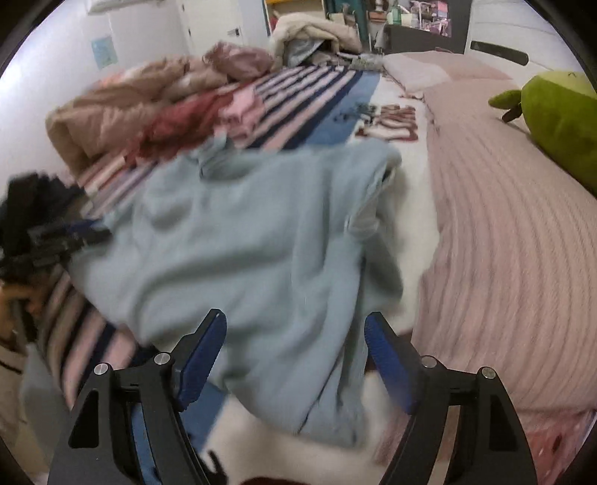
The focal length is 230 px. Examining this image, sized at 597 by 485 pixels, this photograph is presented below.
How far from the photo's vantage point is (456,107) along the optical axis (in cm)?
23.9

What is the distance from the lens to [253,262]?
0.539 feet

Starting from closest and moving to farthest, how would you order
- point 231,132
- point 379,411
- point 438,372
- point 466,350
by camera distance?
point 438,372, point 466,350, point 379,411, point 231,132

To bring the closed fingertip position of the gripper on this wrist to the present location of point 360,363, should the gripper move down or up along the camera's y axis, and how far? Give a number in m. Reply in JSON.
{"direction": "down", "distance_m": 0.032}

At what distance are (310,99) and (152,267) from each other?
0.526m

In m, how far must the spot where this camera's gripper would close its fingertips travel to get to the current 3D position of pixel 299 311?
0.015

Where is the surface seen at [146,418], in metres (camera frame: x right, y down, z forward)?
(-0.040, 0.045, 0.041)

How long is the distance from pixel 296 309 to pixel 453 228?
134 millimetres

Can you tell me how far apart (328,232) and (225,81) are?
97.7 centimetres

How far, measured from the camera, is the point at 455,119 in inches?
8.70

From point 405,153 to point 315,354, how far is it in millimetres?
284

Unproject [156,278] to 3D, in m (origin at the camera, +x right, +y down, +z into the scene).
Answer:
(-0.111, 0.020, 0.160)

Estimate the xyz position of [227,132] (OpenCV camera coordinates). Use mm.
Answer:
(-119, -219, 362)

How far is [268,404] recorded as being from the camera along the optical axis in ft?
0.387

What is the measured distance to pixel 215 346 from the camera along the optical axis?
9.1cm

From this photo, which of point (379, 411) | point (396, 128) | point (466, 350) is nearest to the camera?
point (466, 350)

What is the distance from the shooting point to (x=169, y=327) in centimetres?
14.8

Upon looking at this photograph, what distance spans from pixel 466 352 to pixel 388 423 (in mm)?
62

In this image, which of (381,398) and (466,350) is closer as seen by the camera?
(466,350)

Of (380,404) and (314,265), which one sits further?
(314,265)

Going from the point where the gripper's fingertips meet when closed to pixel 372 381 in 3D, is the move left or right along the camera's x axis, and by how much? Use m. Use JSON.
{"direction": "right", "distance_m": 0.048}

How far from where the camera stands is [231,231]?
17.2cm

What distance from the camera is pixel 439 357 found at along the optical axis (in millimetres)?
99

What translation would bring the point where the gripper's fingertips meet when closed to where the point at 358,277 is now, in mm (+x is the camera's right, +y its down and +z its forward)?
(41, -21, 17)

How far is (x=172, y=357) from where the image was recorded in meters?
0.068

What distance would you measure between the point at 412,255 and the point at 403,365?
0.130 metres

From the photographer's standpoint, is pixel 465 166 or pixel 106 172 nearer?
pixel 465 166
